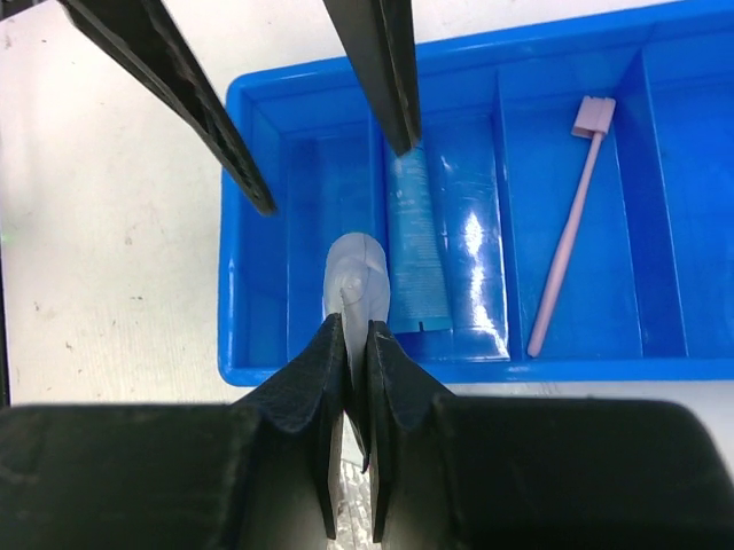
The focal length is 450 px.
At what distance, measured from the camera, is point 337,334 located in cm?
12.5

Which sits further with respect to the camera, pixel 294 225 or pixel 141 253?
pixel 141 253

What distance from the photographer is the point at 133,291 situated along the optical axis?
384 mm

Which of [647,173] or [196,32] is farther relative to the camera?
[196,32]

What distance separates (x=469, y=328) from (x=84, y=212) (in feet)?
1.168

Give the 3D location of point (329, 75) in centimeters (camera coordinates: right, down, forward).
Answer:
(-2.1, -12.2, 27.5)

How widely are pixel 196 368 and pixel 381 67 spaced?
0.311 m

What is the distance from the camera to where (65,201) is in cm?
41.6

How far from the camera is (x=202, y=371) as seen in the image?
0.357 m

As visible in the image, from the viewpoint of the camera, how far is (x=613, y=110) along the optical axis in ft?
0.984

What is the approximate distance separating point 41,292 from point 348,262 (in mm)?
367

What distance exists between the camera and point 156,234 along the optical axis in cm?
38.8

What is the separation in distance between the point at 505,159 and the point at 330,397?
242 millimetres

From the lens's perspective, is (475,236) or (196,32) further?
(196,32)

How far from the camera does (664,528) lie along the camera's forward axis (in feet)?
0.093

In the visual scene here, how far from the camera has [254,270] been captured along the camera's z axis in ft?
0.968

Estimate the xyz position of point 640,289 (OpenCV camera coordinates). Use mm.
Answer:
(176, 10, 286)

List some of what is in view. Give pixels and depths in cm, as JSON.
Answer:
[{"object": "pink-lilac toothbrush", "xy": [567, 229], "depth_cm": 29.7}, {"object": "brighter blue toothpaste", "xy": [415, 246], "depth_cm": 30.4}]
